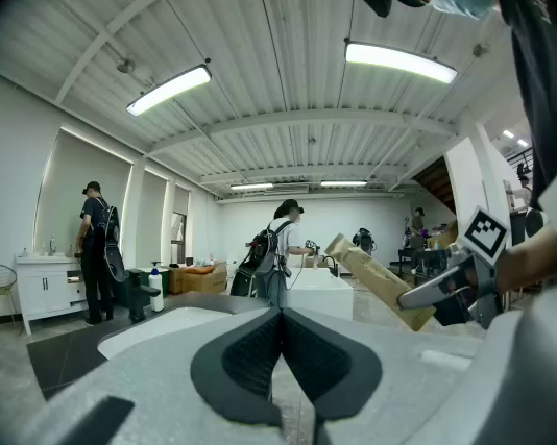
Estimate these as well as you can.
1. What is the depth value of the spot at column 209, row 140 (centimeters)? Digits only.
238.3
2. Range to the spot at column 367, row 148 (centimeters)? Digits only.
294.9
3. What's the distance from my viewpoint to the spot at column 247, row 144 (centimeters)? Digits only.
298.5
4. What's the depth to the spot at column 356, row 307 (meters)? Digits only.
2.291
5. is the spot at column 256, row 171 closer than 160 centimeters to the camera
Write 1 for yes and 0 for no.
0
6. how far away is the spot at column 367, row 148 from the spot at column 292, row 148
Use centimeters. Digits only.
161.1
